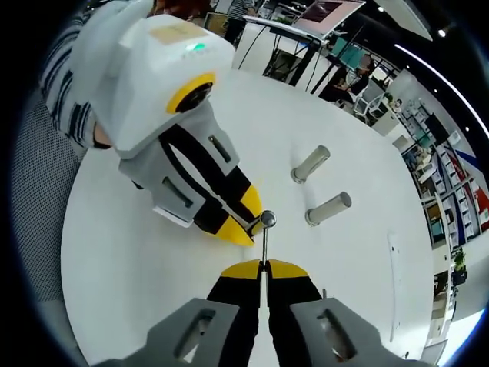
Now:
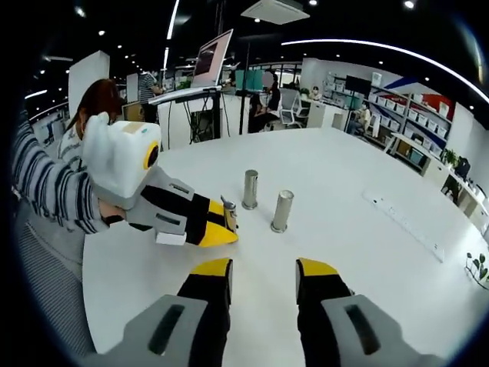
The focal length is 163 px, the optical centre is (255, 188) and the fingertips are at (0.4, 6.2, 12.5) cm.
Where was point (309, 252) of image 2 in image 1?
[316, 260]
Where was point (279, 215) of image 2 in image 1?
[323, 211]
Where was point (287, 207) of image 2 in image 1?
[337, 210]
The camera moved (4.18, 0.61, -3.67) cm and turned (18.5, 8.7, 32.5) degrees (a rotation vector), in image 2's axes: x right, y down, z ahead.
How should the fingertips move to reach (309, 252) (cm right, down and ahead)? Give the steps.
In image 1: (316, 260)
Lens distortion: too large to triangulate
Depth ≈ 20.6 cm
Right of the camera ≈ 7.5 cm
Down from the camera ≈ 9.0 cm
Offset = (right, down, depth) − fingertips = (7.5, 9.0, 20.6) − (0.4, 6.2, 12.5) = (7.1, 2.8, 8.1) cm
Would the fingertips close on that exact spot? no
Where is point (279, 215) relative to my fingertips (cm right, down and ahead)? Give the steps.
In image 1: (323, 211)
Lens distortion: too large to triangulate
Depth ≈ 22.0 cm
Right of the camera ≈ 3.4 cm
Down from the camera ≈ 3.8 cm
Offset = (right, down, depth) − fingertips = (3.4, 3.8, 22.0) − (0.4, 6.2, 12.5) = (3.0, -2.4, 9.5) cm
Would the fingertips close on that exact spot? no
